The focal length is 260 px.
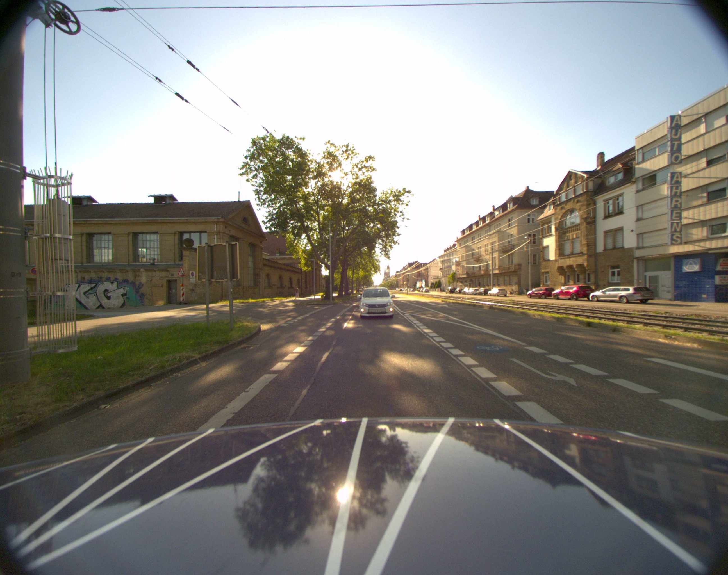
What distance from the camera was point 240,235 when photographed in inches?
1090

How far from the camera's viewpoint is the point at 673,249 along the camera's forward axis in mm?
22200

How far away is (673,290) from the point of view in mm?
22439

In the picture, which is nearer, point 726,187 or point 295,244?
point 726,187

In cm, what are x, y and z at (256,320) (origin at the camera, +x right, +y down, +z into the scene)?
(-531, 144, 1243)

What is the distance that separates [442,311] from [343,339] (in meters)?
8.78

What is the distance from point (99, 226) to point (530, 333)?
35.4 metres

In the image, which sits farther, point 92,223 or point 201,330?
point 92,223

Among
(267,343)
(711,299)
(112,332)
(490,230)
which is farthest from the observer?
(490,230)

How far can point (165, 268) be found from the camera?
20.2m

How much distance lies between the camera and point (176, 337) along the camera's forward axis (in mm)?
7707

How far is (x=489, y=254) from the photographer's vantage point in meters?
56.8

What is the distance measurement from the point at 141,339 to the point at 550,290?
38.7 metres

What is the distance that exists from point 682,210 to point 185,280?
41173mm

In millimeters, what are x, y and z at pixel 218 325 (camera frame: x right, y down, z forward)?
(-5753, 1382, 9993)

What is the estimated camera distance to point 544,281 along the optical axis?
128 ft

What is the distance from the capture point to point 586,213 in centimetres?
3002

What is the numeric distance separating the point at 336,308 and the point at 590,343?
49.0 feet

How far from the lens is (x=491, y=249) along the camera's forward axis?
54.0 m

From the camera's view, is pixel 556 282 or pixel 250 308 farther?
pixel 556 282

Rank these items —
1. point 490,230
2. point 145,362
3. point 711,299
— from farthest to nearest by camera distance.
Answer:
point 490,230 > point 711,299 > point 145,362

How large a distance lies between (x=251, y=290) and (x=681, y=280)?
4136 centimetres

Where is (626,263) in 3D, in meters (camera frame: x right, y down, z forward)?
(26.96, -2.77, 26.42)
